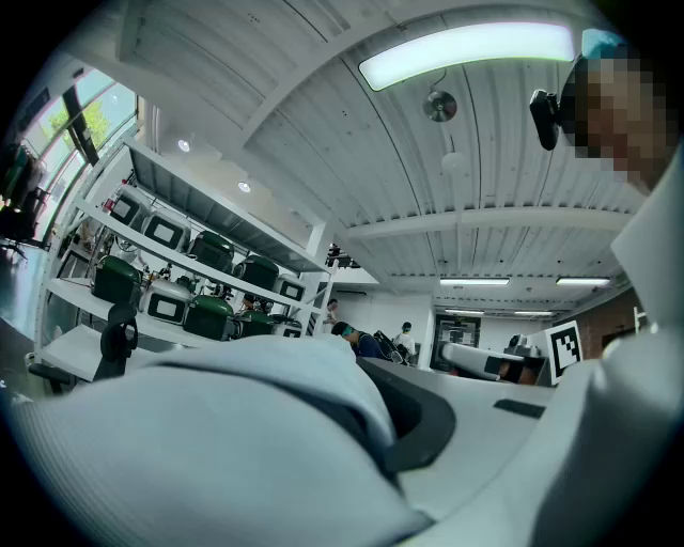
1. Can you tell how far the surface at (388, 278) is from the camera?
3.86 metres.
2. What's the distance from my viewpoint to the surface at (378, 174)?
1.51 metres.
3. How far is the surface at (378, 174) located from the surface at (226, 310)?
1.82 metres.
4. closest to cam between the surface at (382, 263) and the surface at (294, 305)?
The surface at (294, 305).
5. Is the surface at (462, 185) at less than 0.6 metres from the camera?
No.
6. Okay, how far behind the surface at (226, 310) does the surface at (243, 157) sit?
0.39 metres.
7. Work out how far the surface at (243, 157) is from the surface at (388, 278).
3.59 metres.
